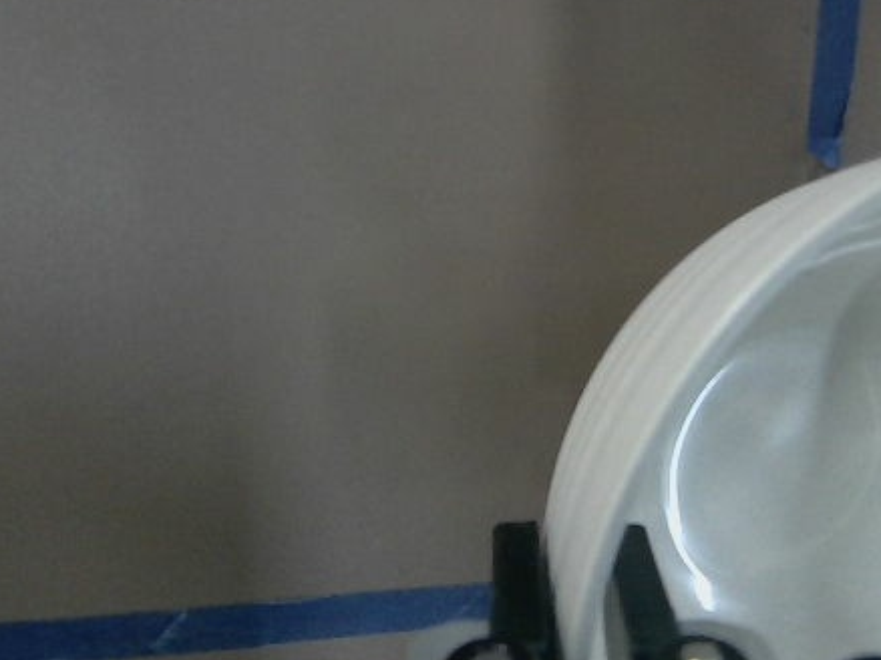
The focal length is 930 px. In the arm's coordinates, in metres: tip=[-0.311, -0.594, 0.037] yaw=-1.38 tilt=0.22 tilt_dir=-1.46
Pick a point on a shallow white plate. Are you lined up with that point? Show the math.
Shallow white plate: at (863, 419)
Where the gripper would land: (514, 484)
Error right in the picture ≈ 0.079 m
Error up in the picture ≈ 0.010 m
Picture right, in the arm's axes = (cos(yaw), sin(yaw)) = (cos(-1.38), sin(-1.38)) = (0.190, -0.982)
Picture up, in the arm's axes = (-sin(yaw), cos(yaw)) = (0.982, 0.190)
Move = error right × picture right + error up × picture up = 0.079 × (0.190, -0.982) + 0.010 × (0.982, 0.190) = (0.025, -0.076) m
Goal = tip + move = (-0.311, -0.594) + (0.025, -0.076) = (-0.286, -0.670) m
Length of the move = √(0.025² + (-0.076)²) = 0.080 m
Lined up (within 0.02 m)? 0.080 ≥ 0.02, so no
